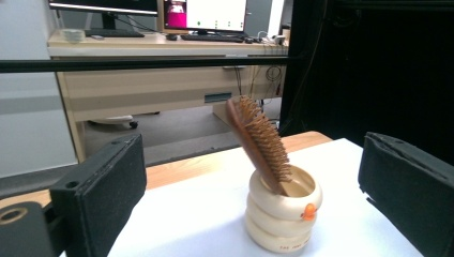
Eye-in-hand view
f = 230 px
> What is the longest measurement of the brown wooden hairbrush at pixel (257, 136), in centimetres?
Around 11.6cm, longest side.
